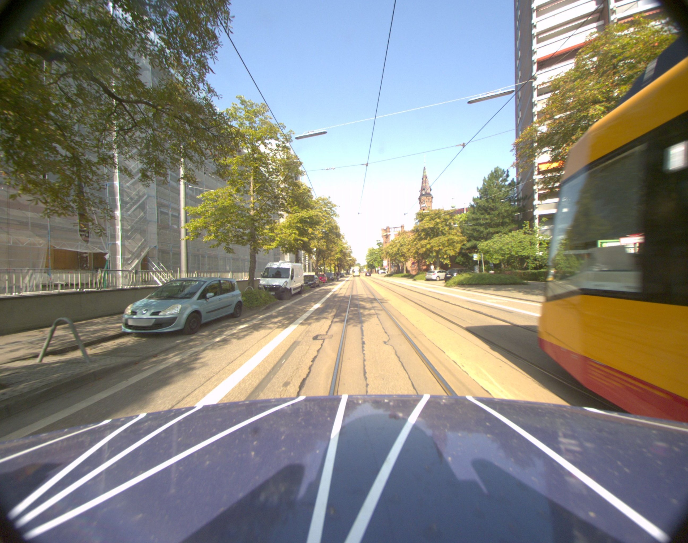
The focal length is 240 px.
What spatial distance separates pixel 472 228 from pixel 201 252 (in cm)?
3393

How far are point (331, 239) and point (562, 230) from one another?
1055 inches

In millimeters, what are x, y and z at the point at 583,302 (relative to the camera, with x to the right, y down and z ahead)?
(9905, 1181, 10034)

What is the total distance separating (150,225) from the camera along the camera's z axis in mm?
18914

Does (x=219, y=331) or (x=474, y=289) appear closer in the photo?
(x=219, y=331)

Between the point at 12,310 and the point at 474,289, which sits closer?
the point at 12,310

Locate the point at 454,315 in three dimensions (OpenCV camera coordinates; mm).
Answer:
(3752, 1441, 8333)

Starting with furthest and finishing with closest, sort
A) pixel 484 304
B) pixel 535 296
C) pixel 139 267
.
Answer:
pixel 139 267 → pixel 535 296 → pixel 484 304

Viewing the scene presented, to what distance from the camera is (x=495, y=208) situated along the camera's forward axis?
31.5 m

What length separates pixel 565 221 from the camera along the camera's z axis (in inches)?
1037

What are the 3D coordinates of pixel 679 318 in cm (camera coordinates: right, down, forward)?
(256, 34, 185)

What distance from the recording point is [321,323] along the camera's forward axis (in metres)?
7.99

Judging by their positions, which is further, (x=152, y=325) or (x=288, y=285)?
(x=288, y=285)

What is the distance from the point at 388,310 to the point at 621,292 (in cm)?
918

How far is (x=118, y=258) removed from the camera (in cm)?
1884

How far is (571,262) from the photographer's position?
21350 millimetres

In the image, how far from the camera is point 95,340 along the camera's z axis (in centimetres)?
629

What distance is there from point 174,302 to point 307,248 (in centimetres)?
1732

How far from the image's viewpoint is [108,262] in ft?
53.4

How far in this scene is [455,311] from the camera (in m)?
9.03

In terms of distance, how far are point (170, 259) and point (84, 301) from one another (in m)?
15.4

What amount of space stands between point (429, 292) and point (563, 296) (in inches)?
276

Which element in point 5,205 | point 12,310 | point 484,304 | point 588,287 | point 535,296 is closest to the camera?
point 5,205
